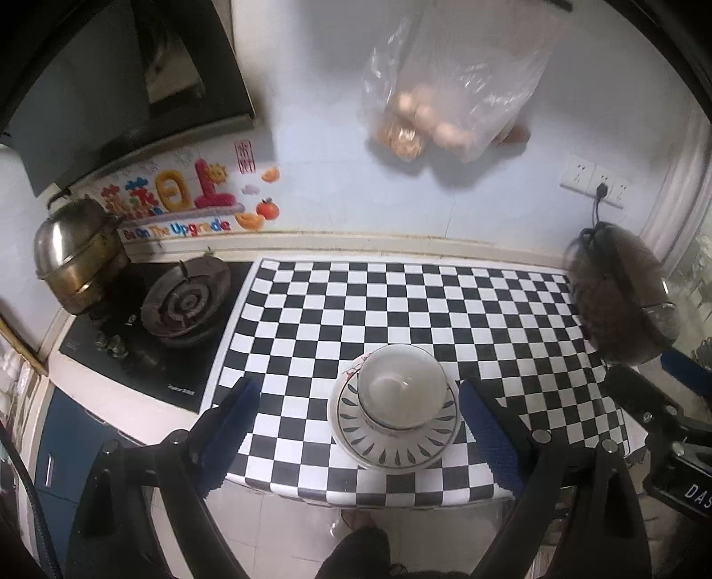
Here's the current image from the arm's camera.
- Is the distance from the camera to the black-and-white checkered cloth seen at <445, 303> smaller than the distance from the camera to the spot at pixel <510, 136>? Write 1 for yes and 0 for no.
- 0
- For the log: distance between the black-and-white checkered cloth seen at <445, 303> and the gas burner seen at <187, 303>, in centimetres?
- 59.8 cm
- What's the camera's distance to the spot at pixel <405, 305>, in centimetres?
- 57.5 cm
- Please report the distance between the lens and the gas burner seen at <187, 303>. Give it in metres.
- 0.557 m
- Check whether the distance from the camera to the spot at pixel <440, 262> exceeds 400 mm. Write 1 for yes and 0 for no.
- 1
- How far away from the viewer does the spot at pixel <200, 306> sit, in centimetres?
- 54.3 cm
